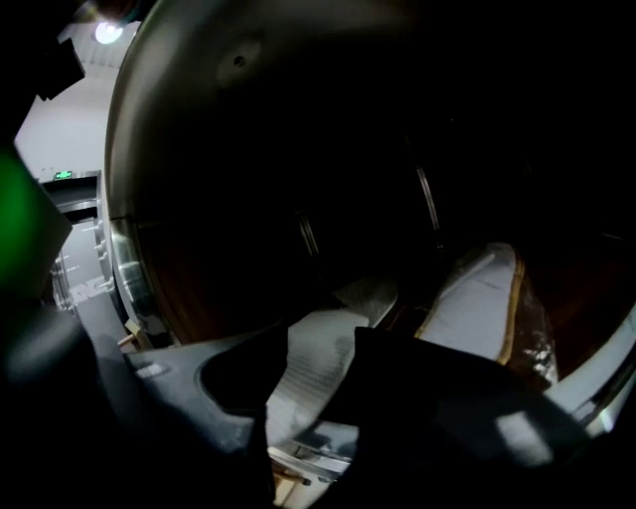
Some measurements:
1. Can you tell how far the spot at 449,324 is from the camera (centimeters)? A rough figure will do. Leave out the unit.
9
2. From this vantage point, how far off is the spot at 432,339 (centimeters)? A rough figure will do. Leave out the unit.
9
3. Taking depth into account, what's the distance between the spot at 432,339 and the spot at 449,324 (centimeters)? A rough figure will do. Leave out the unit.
2
